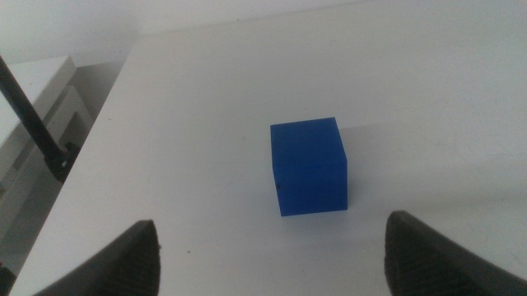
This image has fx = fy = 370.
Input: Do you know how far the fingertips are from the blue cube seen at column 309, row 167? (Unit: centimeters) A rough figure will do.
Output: 12
